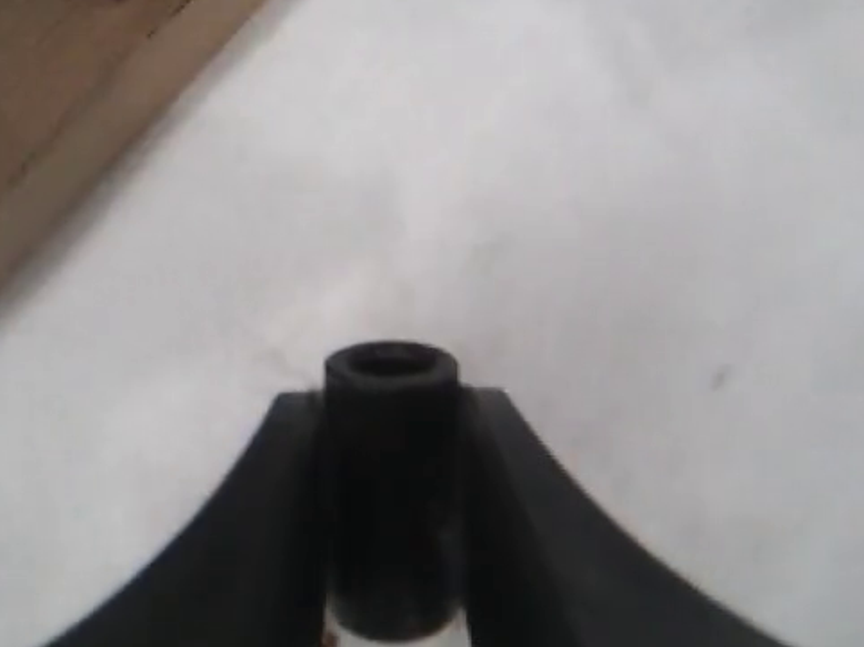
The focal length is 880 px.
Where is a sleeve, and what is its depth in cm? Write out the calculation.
Pixel: (388, 527)
Edges: (391, 341), (391, 642)
Apparent size = 642 − 341 = 301 px
Physical size ≈ 3.6 cm
Depth = focal length × physical size / apparent size = 880 × 3.6 / 301 = 10.5 cm
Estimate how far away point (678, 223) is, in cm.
24.8
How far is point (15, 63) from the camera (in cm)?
22.1
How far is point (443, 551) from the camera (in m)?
0.107
